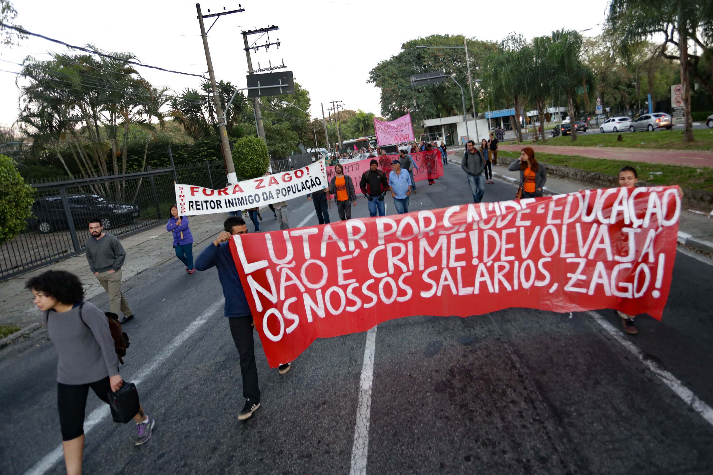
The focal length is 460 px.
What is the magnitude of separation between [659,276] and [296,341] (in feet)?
12.1

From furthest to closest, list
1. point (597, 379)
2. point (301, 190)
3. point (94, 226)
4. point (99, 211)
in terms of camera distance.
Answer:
point (99, 211) > point (301, 190) > point (94, 226) > point (597, 379)

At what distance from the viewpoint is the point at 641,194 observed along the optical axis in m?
4.74

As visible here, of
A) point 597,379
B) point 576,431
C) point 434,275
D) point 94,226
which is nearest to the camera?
point 576,431

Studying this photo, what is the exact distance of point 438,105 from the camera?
2464 inches

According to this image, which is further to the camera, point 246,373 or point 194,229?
point 194,229

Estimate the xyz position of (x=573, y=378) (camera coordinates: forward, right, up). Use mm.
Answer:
(4059, 1918, -1243)

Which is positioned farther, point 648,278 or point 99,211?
point 99,211

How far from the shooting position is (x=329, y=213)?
14.5 meters

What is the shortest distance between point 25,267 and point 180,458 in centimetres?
1173

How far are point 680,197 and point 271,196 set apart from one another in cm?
823

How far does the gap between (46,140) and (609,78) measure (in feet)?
185

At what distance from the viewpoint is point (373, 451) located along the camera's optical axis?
343cm

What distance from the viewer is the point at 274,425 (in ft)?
12.9

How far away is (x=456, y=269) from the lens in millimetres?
4820

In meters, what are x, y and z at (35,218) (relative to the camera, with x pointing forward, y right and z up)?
(14.45, -10.09, 0.59)

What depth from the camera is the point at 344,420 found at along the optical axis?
385 centimetres

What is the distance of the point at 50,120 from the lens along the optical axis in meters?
21.4

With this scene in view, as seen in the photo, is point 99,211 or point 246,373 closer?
point 246,373

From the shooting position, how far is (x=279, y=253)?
4.51m

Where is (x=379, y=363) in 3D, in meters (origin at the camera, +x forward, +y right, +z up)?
(4.78, 0.24, -1.31)

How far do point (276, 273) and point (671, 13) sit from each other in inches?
422

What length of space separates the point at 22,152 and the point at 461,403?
92.7 ft
